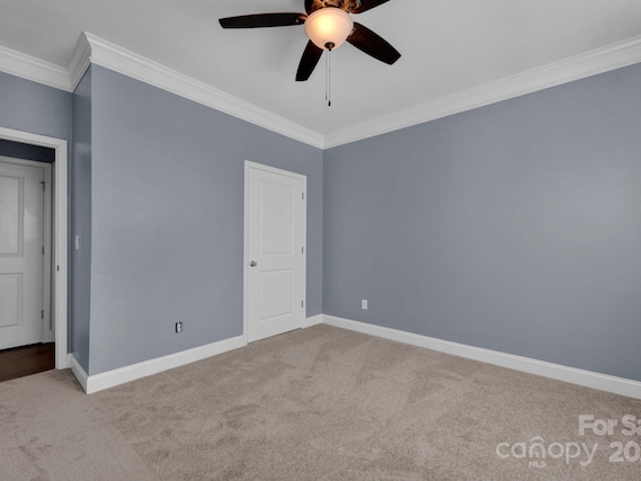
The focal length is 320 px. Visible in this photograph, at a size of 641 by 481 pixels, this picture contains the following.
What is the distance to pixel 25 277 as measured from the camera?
382cm

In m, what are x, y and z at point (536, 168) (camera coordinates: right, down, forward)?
(1.99, -0.66, 2.82)

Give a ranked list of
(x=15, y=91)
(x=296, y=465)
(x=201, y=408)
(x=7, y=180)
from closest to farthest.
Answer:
(x=296, y=465) → (x=201, y=408) → (x=15, y=91) → (x=7, y=180)

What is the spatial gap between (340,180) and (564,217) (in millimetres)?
2658

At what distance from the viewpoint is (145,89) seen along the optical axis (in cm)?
292

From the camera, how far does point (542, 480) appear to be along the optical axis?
61.7 inches

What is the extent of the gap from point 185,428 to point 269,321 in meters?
1.92

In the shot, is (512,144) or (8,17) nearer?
(8,17)

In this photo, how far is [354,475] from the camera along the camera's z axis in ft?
5.30

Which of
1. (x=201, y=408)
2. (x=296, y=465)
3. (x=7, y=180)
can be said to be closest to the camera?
(x=296, y=465)

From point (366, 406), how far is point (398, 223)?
216 centimetres

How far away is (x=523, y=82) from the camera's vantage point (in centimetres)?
286

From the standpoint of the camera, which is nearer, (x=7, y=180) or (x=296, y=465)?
(x=296, y=465)

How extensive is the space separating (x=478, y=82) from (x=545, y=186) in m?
1.20

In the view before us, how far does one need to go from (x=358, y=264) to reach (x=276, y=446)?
2.64 metres

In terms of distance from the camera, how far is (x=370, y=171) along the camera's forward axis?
13.5ft

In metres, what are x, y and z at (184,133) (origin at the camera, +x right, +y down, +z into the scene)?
(-1.33, -1.05, 3.17)

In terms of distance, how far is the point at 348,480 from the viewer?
5.21 ft

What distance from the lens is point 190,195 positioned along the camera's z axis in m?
3.22

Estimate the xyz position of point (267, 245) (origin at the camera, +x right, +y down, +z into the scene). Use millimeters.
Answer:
(-650, 56, 3972)

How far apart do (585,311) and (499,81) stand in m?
2.23

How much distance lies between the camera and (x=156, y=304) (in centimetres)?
296
